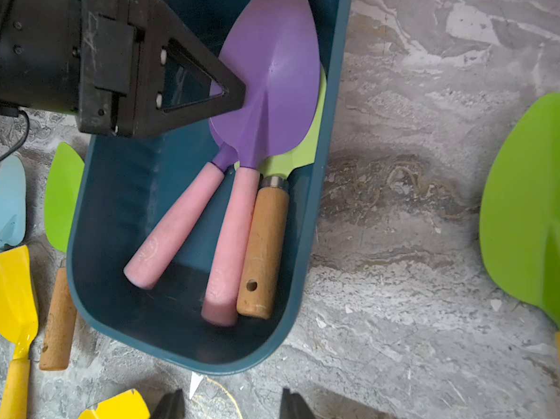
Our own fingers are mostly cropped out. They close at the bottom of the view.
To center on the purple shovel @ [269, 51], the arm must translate right.
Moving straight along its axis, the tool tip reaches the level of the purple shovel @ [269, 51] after 18.4 cm.
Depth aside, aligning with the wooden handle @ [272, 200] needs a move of 2.4 cm right and 1.0 cm up.
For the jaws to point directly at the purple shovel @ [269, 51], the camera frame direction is up.
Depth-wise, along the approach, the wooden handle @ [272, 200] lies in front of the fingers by 13.3 cm.
